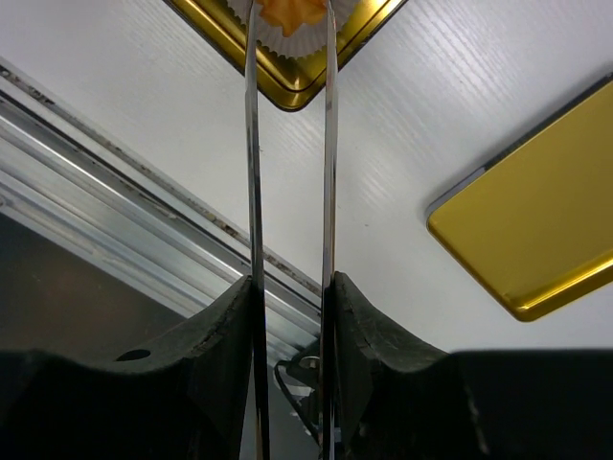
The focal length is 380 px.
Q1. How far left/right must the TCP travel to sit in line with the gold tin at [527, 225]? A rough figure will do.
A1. Right: 194mm

